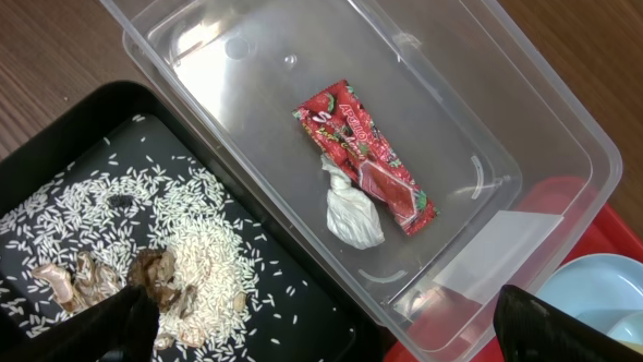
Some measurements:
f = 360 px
From the viewpoint of this photo, point <142, 26> is 28.2 cm away.
Along the camera's viewing axis, point <582, 115> is 22.7 cm out.
The camera's distance to point <472, 163> comes out to 31.6 cm.
